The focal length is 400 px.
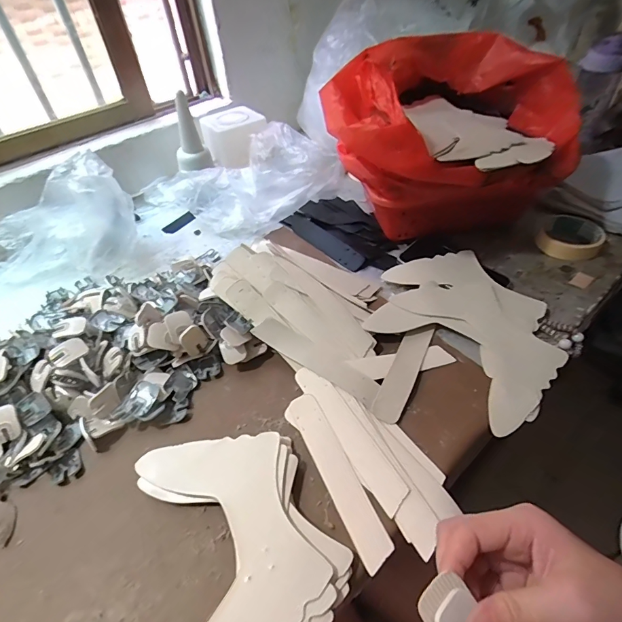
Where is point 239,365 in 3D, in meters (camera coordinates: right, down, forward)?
(-0.093, 0.071, 0.517)

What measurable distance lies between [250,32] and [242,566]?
1.065 meters

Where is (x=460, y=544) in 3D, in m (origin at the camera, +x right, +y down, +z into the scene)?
(0.093, 0.145, 0.245)

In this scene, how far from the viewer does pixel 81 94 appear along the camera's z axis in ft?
2.778

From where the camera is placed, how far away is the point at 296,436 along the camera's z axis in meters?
0.442

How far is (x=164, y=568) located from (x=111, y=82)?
0.923 metres

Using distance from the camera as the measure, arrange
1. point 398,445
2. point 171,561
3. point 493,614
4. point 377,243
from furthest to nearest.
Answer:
point 377,243 → point 398,445 → point 171,561 → point 493,614

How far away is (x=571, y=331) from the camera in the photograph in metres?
0.521

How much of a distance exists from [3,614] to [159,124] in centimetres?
80.8

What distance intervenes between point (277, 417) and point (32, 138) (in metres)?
0.739

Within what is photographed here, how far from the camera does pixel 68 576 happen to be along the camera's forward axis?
368mm

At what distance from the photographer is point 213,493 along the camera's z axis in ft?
1.272

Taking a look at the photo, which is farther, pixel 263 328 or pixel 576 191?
pixel 576 191

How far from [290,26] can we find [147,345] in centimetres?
81.2

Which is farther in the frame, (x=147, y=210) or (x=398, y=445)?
(x=147, y=210)

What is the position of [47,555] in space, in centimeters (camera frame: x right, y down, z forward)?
(-25.4, 23.5, 38.2)

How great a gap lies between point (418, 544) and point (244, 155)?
76.2 cm

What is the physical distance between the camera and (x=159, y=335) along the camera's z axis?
47.7 cm

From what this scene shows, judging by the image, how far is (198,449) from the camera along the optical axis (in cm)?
41.9

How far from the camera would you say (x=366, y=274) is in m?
0.626

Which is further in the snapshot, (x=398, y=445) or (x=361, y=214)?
(x=361, y=214)

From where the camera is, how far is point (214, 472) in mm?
402

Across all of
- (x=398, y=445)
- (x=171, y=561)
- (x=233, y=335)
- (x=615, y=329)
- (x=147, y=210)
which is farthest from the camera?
(x=615, y=329)
